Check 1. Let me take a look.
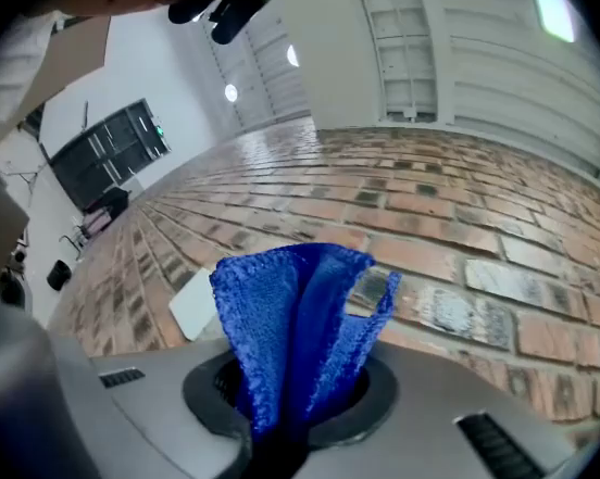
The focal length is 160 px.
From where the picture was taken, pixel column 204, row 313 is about 19 centimetres away.
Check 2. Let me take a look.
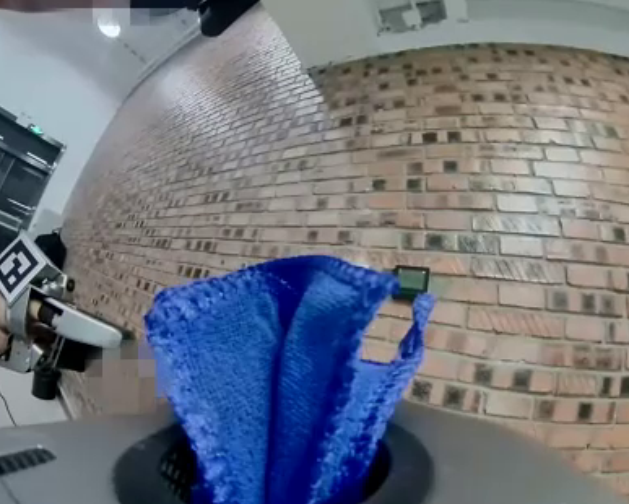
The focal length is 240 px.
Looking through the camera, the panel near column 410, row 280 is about 61 centimetres away.
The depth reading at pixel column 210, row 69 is 178 centimetres.
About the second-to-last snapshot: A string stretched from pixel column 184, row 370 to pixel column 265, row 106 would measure 483 centimetres.
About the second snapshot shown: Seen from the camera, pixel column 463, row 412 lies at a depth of 46 centimetres.
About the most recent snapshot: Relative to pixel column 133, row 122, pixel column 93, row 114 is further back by 66 centimetres.
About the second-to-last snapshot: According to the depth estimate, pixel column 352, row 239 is 23 centimetres from the camera.
